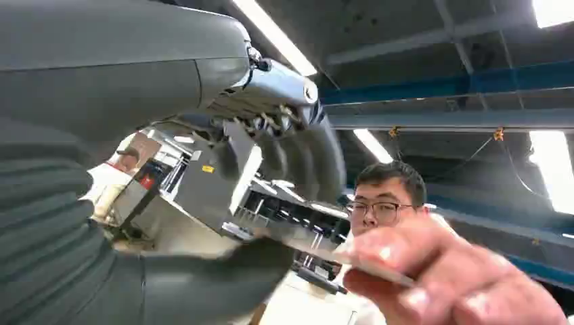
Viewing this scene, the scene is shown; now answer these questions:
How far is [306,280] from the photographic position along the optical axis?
0.470m
